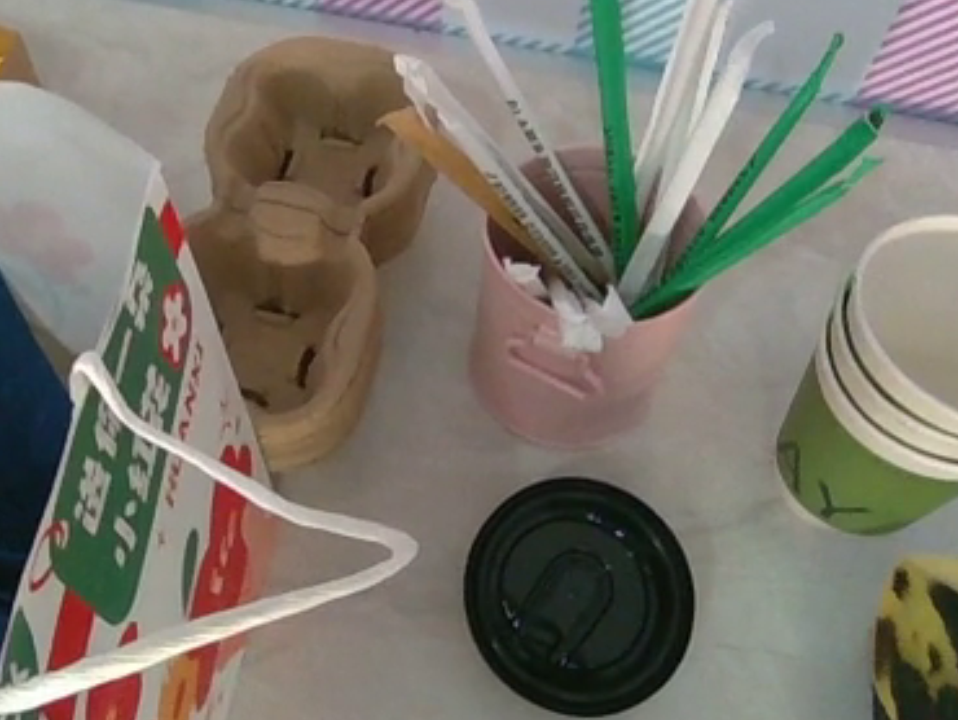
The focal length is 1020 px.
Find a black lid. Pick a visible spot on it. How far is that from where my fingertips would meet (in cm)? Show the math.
Where the fingertips would meet: pixel (369, 615), depth ≈ 9.3 cm
Black lid: pixel (576, 578), depth ≈ 41.9 cm
Forward = object depth − fingertip depth = 41.9 − 9.3 = 32.6 cm
Right of the fingertips ≈ 9.1 cm
Down from the fingertips ≈ 10.8 cm
Straight-line distance = √(forward² + right² + down²) = √(32.6² + 9.1² + 10.8²) = 35.5 cm
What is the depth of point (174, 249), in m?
0.28
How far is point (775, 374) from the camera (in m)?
0.51
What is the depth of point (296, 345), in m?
0.47
